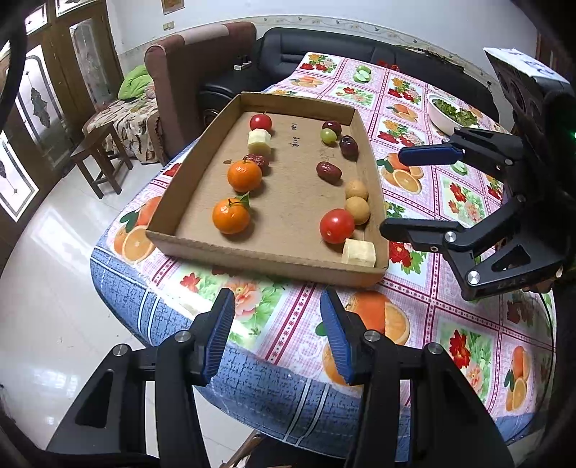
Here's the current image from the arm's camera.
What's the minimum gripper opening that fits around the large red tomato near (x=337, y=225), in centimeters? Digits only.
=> 3.2
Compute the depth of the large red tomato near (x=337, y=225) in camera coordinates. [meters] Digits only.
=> 0.186
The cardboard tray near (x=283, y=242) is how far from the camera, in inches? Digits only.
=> 8.1
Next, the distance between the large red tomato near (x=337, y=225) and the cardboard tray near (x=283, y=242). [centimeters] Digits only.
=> 5.2
